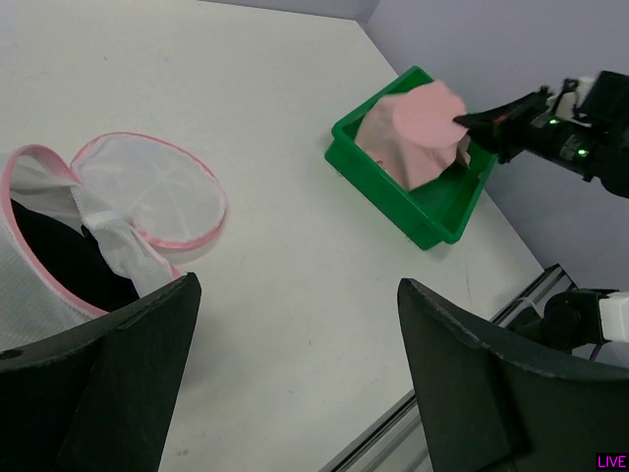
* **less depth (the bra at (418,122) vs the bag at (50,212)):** the bag
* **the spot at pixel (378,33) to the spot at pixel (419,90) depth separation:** 31 centimetres
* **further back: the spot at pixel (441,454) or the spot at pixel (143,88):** the spot at pixel (143,88)
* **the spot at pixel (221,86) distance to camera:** 57 centimetres
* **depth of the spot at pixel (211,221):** 43 centimetres
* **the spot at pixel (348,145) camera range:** 55 centimetres
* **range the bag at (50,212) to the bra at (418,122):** 50 centimetres
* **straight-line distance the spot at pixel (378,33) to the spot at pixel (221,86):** 54 centimetres
